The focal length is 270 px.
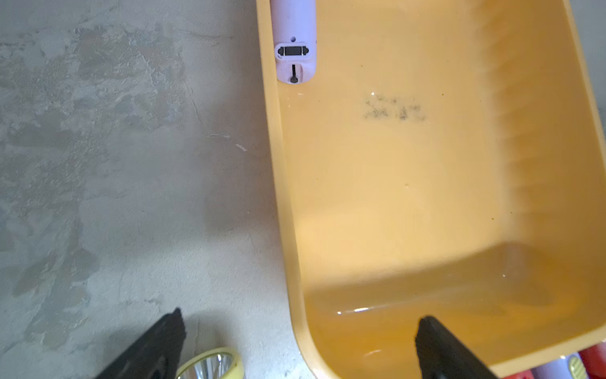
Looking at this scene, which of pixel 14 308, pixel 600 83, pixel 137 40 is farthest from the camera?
pixel 600 83

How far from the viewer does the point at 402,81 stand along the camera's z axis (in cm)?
24.3

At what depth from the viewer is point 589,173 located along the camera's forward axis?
0.20 m

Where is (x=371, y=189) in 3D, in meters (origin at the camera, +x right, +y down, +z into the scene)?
(0.057, 0.000, 0.225)

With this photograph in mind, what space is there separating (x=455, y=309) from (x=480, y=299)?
0.03 m

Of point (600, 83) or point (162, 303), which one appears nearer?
point (162, 303)

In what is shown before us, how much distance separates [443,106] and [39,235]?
1.072ft

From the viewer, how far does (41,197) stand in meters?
0.18

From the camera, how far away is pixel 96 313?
17.8 centimetres

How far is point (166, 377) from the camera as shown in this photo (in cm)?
8.8

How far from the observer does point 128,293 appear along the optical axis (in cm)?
18.3

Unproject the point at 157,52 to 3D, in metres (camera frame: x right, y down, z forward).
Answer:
(-0.112, -0.099, 0.205)

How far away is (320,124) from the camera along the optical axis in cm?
22.2

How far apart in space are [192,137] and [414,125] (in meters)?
0.19

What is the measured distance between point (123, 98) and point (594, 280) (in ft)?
1.16

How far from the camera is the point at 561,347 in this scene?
157 mm

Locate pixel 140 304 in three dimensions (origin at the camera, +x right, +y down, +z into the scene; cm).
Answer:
(-10.8, 7.2, 18.4)

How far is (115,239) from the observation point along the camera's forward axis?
18.5cm

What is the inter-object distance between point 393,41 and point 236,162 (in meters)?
0.18

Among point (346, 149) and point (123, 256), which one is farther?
point (346, 149)

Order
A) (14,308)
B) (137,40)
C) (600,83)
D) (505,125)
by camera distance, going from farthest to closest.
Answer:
(600,83) → (505,125) → (137,40) → (14,308)

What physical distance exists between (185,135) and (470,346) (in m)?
0.23

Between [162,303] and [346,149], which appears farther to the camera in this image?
[346,149]
